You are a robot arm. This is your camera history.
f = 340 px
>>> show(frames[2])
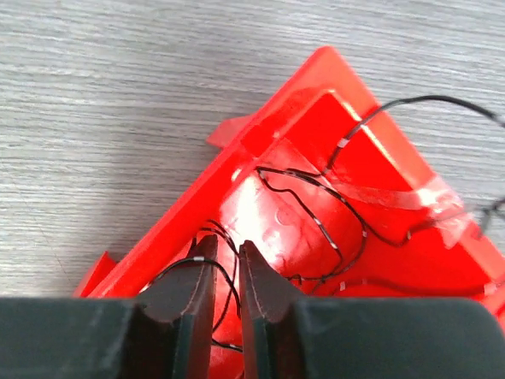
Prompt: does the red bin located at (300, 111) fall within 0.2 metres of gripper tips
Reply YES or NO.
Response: YES

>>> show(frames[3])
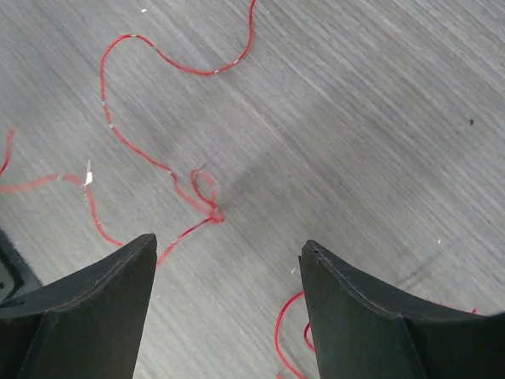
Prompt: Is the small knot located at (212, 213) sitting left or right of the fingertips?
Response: left

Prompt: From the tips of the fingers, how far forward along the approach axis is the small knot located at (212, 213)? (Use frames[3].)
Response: around 0.060 metres

